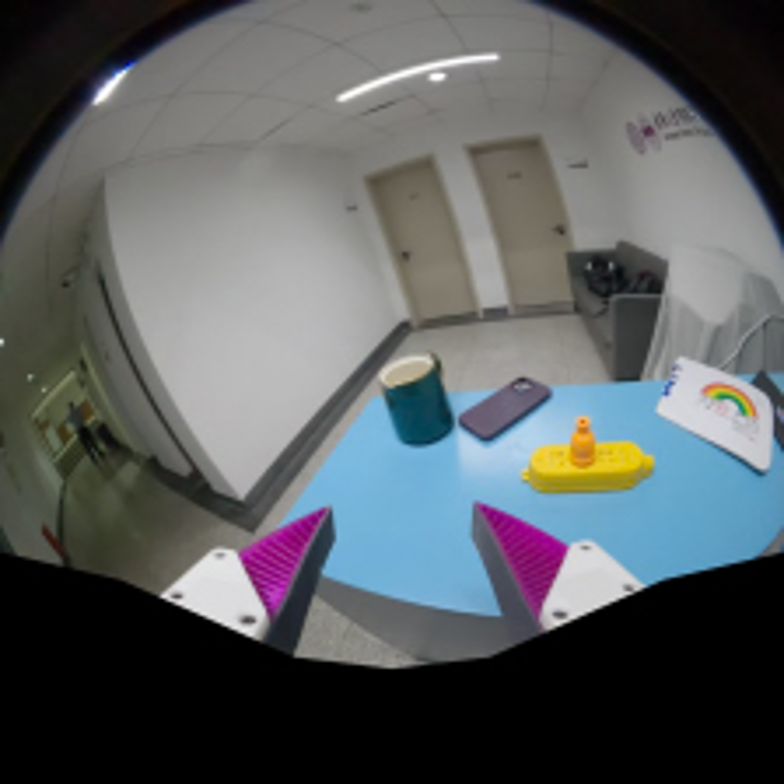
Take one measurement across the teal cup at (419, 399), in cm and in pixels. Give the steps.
Actual span ≈ 9.1 cm
Endpoints: (389, 407), (447, 393)
Span in the image = sqrt((447 - 389)^2 + (407 - 393)^2) = 60 px
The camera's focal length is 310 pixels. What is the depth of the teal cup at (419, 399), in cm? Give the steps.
Depth = focal length * actual span / span in the image = 310 * 9.1 / 60 = 47.0 cm
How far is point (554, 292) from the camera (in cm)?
314.2
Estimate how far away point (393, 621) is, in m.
0.35
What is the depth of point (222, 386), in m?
1.67
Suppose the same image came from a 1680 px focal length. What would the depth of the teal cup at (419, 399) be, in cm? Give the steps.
Depth = focal length * actual span / span in the image = 1680 * 9.1 / 60 = 254.8 cm
